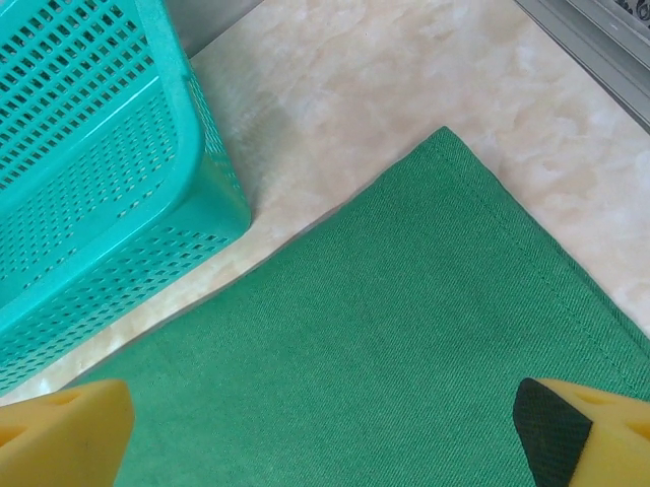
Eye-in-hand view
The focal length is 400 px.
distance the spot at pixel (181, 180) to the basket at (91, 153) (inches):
10.7
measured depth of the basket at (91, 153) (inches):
14.9
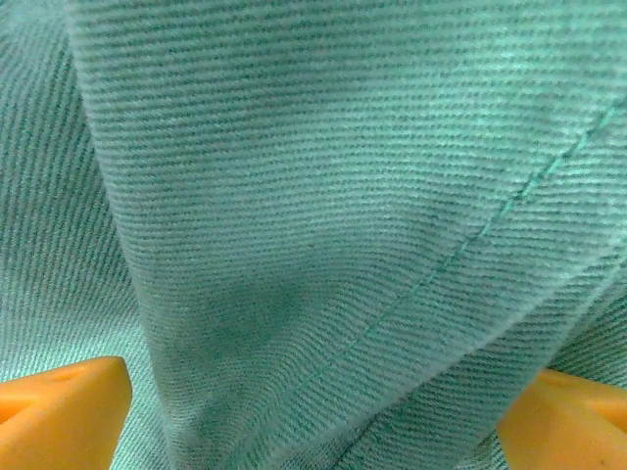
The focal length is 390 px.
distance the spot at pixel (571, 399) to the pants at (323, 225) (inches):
2.2
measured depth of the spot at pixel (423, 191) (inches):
2.5
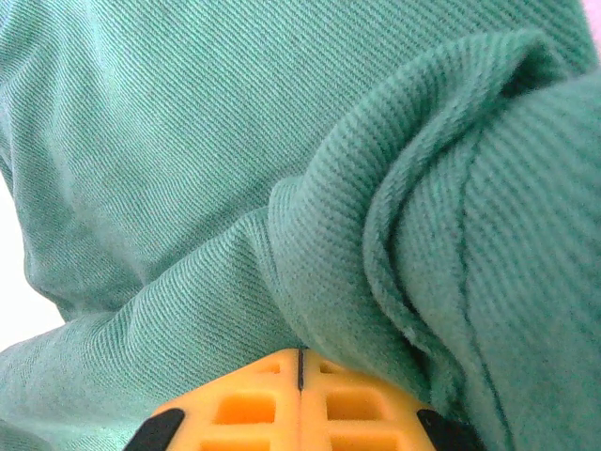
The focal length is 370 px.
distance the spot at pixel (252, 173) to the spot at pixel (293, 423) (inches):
2.9
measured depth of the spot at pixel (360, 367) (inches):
2.9
